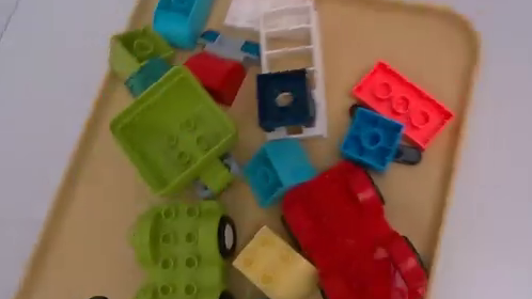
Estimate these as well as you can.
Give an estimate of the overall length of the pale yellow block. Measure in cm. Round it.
Approximately 5 centimeters
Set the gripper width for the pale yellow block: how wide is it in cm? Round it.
Approximately 3 centimeters
